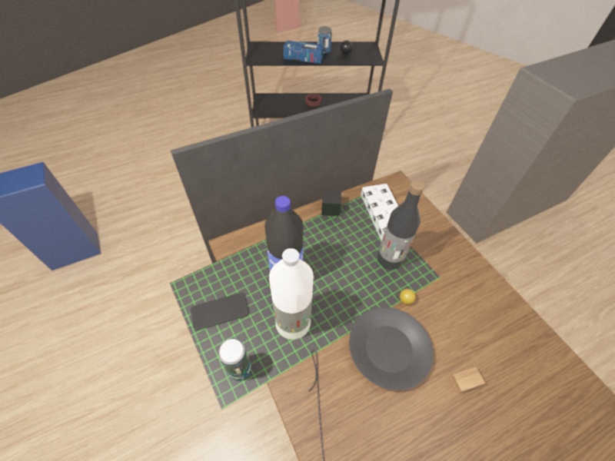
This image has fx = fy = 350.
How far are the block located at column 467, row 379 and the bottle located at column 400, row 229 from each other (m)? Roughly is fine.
0.37
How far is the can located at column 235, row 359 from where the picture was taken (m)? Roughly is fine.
0.71
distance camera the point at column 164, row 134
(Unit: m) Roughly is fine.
2.47
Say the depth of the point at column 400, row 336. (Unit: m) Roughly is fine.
0.88
